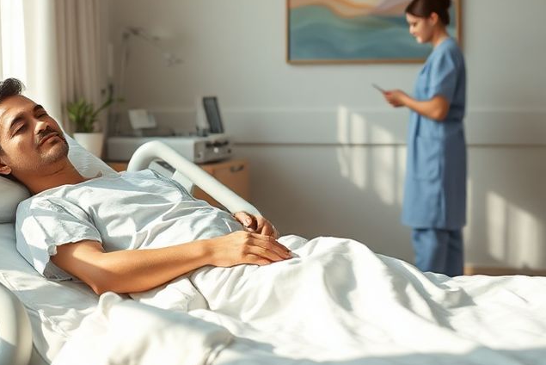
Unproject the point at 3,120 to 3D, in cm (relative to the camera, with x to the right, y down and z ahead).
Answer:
(-69, -16, 222)

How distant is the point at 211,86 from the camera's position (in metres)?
4.82

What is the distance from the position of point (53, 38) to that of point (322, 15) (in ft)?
5.22

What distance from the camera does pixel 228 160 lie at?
4.47 meters

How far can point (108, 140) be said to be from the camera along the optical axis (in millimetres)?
4250

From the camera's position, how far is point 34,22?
3.64 m

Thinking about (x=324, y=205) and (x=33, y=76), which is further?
(x=324, y=205)

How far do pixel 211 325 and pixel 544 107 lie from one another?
137 inches

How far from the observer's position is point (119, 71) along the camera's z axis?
489 cm

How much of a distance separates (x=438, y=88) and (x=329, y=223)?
3.95ft

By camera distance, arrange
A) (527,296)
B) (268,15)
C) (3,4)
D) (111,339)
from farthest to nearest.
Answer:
(268,15), (3,4), (527,296), (111,339)

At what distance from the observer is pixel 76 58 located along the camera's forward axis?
13.2 feet

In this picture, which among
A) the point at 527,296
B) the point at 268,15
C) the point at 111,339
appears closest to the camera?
the point at 111,339

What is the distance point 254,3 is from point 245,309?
3.14 m

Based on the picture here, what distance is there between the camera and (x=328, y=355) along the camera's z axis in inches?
59.4

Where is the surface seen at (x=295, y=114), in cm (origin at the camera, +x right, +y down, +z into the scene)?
(12, -36, 474)

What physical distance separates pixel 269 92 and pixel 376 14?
70 centimetres

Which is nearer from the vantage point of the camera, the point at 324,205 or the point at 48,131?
the point at 48,131

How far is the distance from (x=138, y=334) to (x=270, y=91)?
341 centimetres

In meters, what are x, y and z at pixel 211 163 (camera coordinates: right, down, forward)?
(-0.29, -0.09, 4.15)

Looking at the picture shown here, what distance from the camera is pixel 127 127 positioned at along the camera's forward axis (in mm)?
4891

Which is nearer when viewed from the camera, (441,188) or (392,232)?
(441,188)

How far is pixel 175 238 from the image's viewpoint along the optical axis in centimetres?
208
